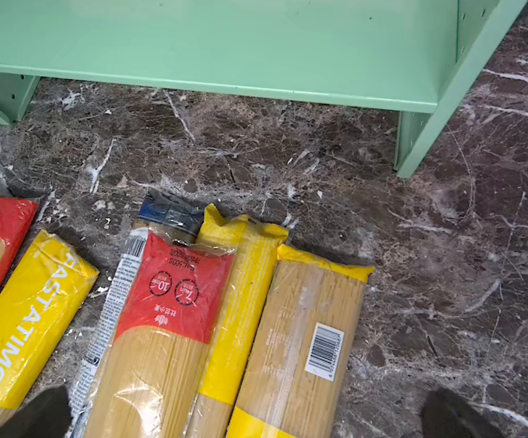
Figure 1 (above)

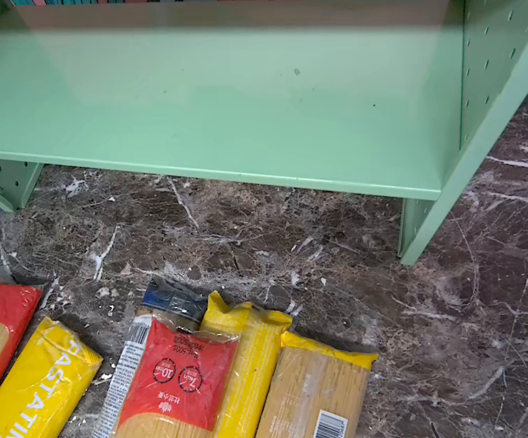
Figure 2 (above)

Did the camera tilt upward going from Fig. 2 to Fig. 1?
no
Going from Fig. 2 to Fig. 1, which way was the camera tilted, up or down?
down
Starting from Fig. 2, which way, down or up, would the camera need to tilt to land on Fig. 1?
down
